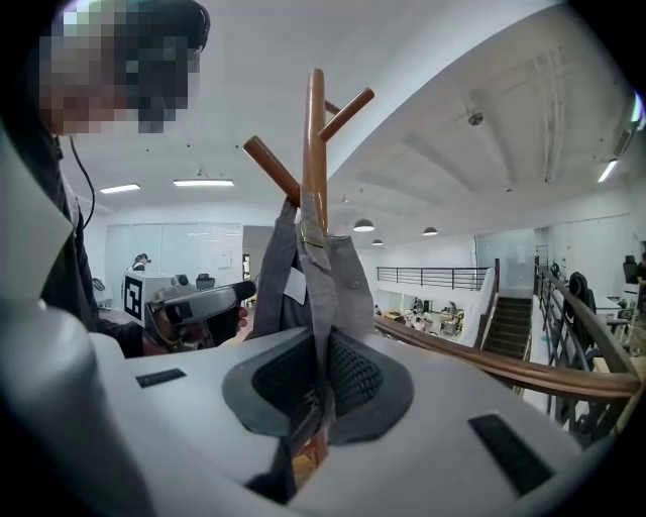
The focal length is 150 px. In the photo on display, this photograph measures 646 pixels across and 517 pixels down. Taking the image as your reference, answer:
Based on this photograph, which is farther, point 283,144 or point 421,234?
point 421,234

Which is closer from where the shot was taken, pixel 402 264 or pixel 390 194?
pixel 390 194

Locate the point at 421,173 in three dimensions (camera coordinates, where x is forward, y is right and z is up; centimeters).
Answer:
(303.3, 231.8, 199.6)

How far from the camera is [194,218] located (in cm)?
287.6

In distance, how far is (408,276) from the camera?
19.933ft

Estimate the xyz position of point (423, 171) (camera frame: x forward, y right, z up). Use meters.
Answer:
(2.951, 2.325, 2.008)

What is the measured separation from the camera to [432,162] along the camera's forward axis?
2577 millimetres

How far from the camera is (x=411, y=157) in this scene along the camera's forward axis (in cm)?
253.1

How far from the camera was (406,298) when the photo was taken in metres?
6.925

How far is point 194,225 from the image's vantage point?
9.441 ft

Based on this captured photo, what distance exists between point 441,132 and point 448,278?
4.822 m

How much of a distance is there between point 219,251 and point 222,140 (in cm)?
235.1

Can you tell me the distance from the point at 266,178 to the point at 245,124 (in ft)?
5.367

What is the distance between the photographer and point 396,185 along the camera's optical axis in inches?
144.76

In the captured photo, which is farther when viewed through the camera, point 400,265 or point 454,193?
point 400,265

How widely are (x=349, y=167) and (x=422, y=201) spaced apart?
4825 mm

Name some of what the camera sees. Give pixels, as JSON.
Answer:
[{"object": "black stair railing", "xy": [599, 328]}, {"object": "wooden coat stand", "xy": [316, 142]}, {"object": "grey shirt", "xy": [325, 268]}, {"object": "wooden handrail", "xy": [485, 359]}]

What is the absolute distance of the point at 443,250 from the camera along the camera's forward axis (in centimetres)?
485.9
